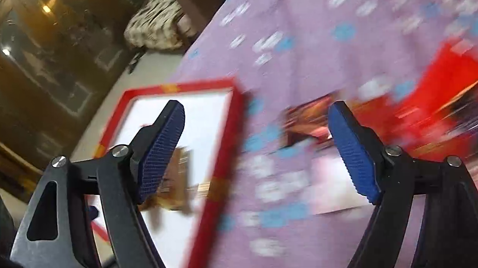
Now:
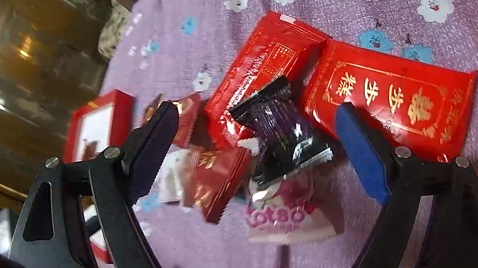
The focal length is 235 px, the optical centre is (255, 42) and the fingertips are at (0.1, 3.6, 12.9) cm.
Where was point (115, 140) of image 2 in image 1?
[229, 133]
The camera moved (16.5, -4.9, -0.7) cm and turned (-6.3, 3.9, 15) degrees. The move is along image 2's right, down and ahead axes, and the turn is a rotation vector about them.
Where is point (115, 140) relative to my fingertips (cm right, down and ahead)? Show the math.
Same point in image 1: (229, 133)
Lens distortion: too large to triangulate
Depth ≈ 25.6 cm
Right of the camera ≈ -18.9 cm
Down from the camera ≈ 13.3 cm
Offset = (right, down, depth) − fingertips = (-18.9, 13.3, 25.6) − (0.1, 3.6, 12.9) = (-19.0, 9.7, 12.7) cm
Between the fingers? no
